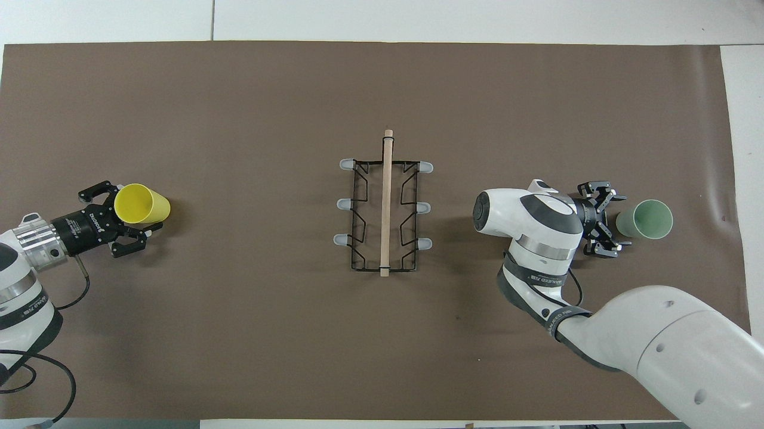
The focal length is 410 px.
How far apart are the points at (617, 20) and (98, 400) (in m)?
1.36
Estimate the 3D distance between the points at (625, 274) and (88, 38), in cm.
127.2
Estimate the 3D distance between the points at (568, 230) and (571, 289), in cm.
29.1
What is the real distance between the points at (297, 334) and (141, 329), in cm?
31.4
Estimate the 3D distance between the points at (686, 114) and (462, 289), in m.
0.62
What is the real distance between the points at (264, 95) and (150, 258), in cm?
41.8
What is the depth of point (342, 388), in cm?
81.5
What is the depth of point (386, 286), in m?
0.84
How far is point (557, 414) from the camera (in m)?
0.81
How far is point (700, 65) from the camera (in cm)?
88.7
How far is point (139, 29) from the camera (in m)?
0.91
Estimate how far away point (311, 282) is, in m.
0.84
